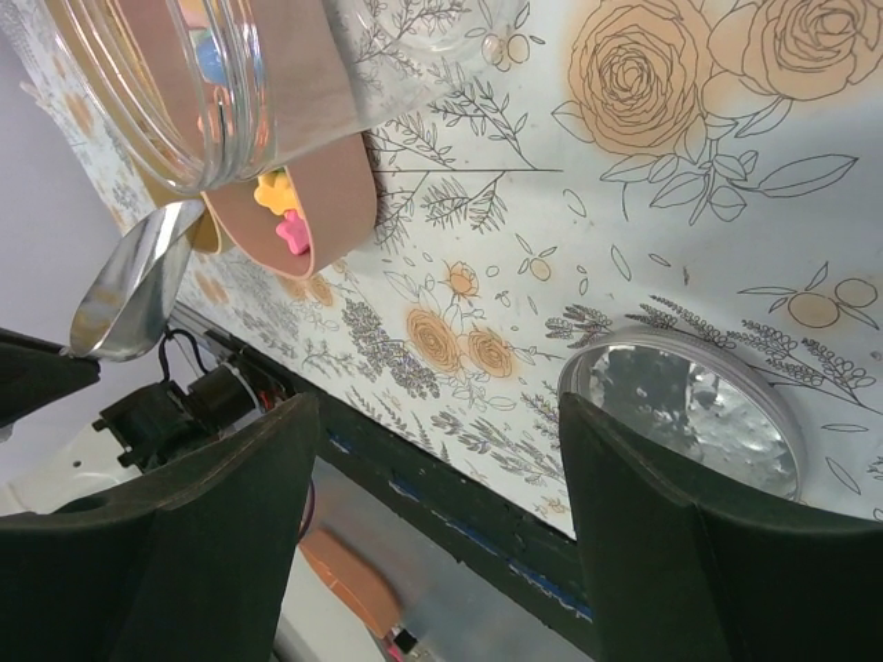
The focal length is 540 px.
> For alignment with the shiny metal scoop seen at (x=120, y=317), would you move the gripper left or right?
Left.
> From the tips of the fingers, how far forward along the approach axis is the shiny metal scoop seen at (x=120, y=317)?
About 4.9 in.
